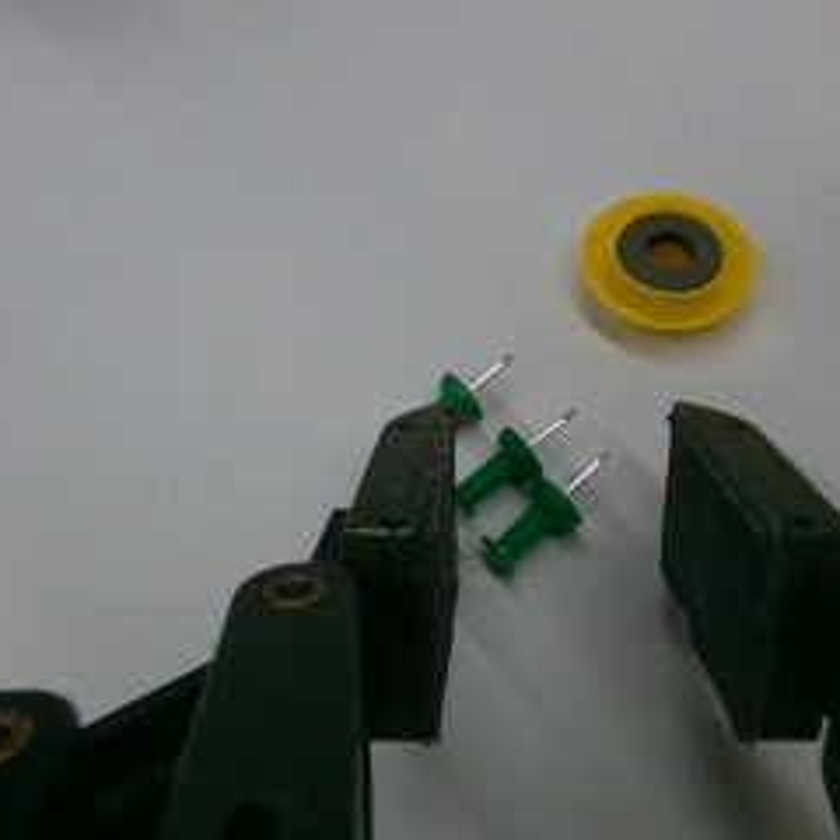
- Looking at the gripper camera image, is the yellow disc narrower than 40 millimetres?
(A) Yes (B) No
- A
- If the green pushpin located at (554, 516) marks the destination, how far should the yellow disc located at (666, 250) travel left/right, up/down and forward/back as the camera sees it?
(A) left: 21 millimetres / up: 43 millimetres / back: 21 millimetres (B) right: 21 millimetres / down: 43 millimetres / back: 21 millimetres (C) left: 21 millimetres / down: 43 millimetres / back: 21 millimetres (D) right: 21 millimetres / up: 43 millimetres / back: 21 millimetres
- C
